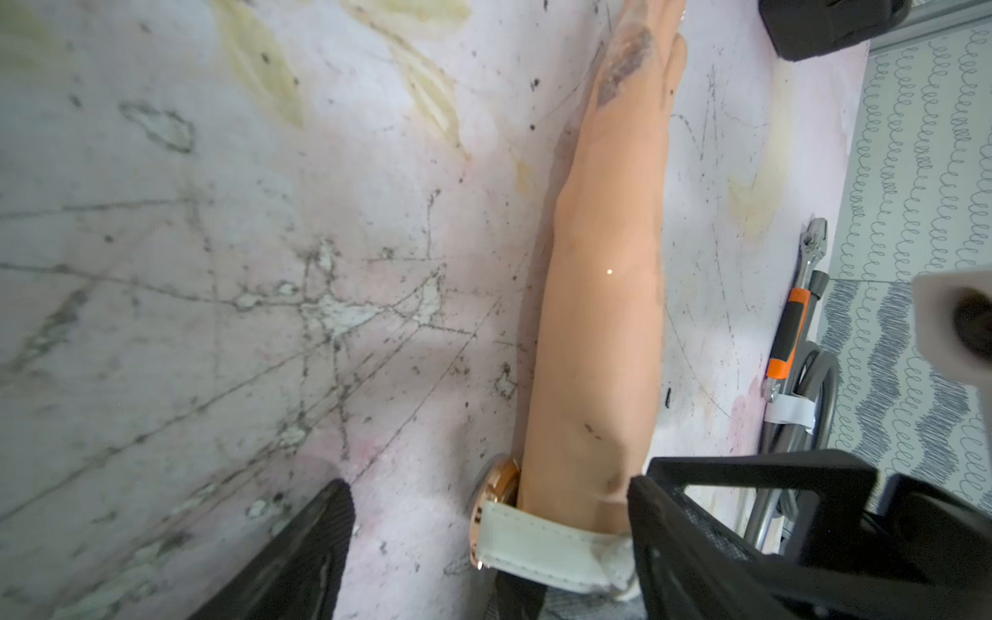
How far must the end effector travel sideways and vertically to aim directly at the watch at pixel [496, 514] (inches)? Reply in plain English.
Shift it 0.1 inches right and 0.8 inches down.
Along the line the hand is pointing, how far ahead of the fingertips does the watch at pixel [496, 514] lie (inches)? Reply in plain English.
0.4 inches ahead.
